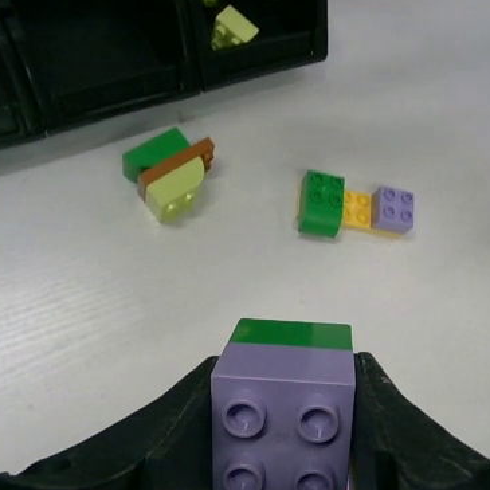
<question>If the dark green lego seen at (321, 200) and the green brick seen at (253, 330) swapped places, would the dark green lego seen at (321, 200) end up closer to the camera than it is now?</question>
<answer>yes</answer>
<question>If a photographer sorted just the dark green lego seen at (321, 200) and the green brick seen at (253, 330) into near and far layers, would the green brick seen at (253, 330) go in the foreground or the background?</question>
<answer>the foreground</answer>
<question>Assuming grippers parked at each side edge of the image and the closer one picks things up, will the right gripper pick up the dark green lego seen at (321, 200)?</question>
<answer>yes</answer>
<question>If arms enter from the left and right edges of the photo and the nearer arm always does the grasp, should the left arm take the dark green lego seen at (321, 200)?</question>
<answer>no</answer>
